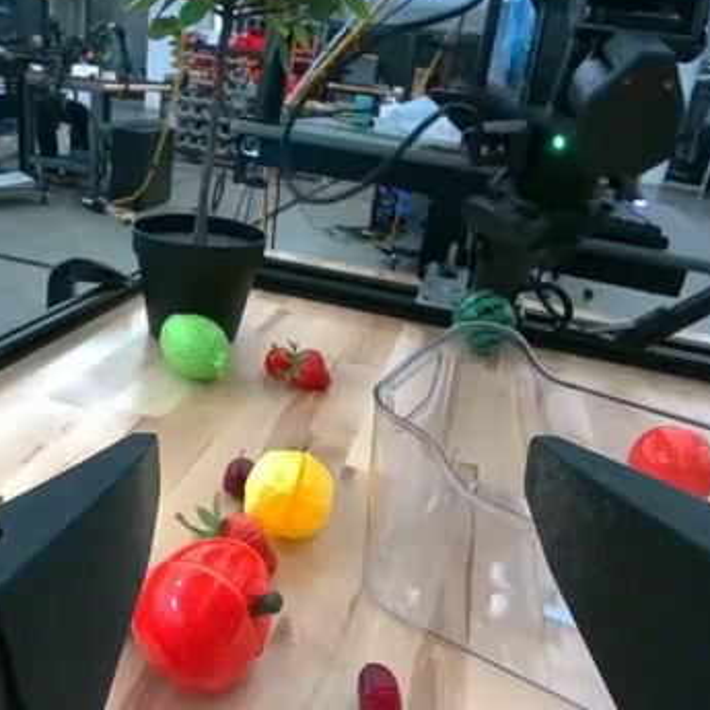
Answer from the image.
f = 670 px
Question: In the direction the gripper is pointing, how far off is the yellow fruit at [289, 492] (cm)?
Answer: 21.6 cm

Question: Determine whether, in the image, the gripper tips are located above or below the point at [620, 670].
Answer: above

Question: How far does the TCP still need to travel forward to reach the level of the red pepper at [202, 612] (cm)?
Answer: 11.1 cm

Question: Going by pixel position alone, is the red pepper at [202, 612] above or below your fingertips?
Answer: below

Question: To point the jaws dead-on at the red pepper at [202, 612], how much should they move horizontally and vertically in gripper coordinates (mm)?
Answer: left by 43 mm and down by 130 mm

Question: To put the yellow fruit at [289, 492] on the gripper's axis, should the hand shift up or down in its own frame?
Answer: down

